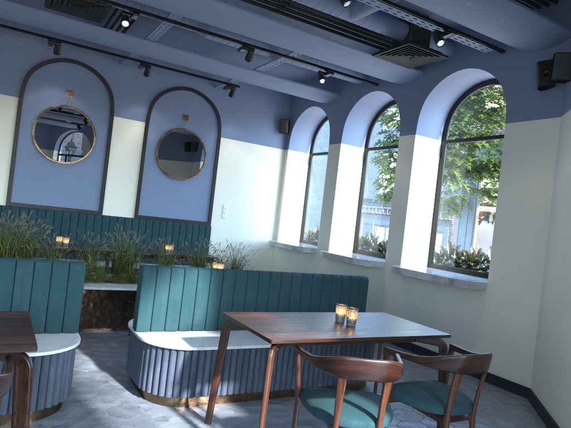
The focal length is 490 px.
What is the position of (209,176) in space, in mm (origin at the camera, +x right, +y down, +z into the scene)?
(-1291, -643, 8448)

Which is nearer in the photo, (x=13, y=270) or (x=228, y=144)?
(x=13, y=270)

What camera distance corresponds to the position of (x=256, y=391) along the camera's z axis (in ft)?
12.4

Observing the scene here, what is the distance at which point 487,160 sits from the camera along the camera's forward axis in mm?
5929

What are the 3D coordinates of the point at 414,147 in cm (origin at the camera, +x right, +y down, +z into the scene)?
(165, -85, 631)

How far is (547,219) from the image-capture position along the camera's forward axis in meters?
4.68

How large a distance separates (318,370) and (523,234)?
249cm

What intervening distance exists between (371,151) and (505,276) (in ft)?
11.0

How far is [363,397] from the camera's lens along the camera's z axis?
2758 millimetres

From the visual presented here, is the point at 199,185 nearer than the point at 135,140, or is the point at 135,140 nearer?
the point at 135,140

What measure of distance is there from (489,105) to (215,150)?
4448 millimetres

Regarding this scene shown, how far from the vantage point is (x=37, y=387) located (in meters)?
3.02

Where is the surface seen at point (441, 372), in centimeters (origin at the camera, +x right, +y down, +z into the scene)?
(109, 110, 344)

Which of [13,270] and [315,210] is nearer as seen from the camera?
[13,270]

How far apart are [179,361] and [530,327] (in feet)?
10.9

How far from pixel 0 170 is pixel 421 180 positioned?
5.76 metres

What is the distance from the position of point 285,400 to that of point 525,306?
255 centimetres

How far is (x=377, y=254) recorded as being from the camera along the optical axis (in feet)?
24.3

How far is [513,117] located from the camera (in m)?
5.11

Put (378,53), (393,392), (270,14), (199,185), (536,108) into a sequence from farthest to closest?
(199,185) > (270,14) > (378,53) > (536,108) > (393,392)

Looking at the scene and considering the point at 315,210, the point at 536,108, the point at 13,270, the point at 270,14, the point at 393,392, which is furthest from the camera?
the point at 315,210

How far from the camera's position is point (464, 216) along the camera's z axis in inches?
241

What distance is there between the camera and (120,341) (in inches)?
196
